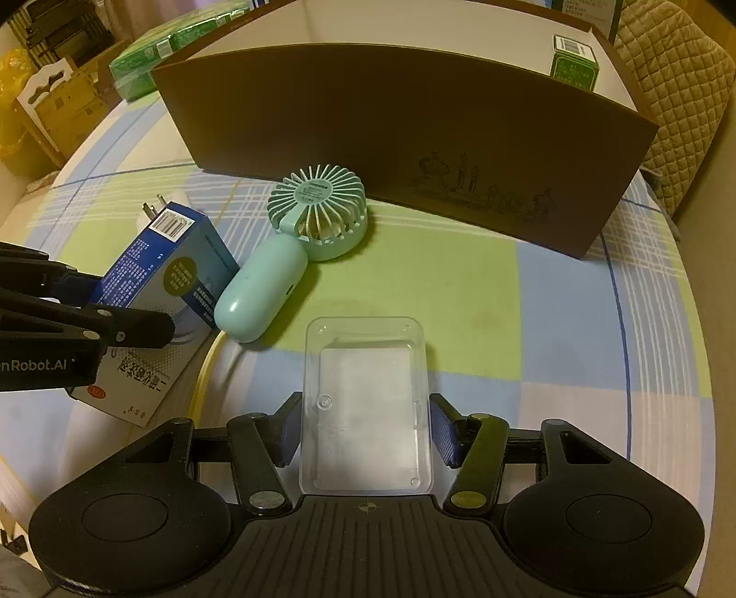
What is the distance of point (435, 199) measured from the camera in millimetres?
216

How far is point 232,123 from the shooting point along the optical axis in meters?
0.21

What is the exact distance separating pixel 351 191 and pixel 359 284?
0.06 m

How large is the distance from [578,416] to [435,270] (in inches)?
4.81

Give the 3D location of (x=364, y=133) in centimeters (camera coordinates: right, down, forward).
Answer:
(-0.2, -11.2, 18.7)

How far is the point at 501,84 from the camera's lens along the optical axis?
126 millimetres

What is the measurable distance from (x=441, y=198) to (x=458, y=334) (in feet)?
0.30

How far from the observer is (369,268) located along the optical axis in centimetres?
21.3

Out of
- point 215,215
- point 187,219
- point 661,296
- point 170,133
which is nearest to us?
point 187,219

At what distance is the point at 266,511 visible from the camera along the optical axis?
0.05 metres

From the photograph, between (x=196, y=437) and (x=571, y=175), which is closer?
(x=196, y=437)

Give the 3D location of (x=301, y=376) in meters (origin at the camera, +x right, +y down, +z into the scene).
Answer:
(-0.036, 0.032, 0.184)

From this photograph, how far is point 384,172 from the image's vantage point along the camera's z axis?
211 millimetres

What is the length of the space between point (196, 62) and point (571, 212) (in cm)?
26.2

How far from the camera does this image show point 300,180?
0.684 feet

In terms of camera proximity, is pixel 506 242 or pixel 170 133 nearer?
pixel 506 242

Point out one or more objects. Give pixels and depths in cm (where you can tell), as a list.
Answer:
- clear plastic case [368,405]
- small green carton [574,62]: 13.4 cm

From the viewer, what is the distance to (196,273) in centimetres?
16.9
